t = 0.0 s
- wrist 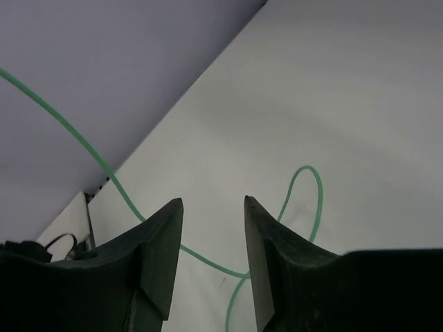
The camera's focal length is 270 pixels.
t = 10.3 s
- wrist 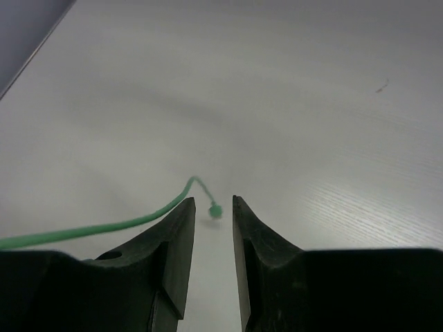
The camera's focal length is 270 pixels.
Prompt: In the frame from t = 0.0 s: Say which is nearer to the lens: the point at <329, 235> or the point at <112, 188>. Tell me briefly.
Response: Closer: the point at <329, 235>

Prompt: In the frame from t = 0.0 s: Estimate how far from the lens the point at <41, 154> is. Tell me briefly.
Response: That's 64 centimetres.

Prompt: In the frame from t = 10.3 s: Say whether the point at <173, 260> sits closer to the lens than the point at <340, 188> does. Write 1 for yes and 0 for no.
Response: 1

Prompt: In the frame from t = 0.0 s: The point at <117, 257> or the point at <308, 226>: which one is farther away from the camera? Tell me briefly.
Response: I'd go with the point at <308, 226>.

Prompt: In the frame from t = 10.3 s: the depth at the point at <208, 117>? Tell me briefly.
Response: The point at <208, 117> sits about 42 centimetres away.

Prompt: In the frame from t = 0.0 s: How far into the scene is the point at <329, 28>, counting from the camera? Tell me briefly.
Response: The point at <329, 28> sits about 45 centimetres away.

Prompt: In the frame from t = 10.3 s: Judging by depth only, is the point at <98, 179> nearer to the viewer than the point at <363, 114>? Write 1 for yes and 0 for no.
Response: 0

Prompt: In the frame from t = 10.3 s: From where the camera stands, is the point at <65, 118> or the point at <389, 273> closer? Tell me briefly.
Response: The point at <389, 273> sits closer.

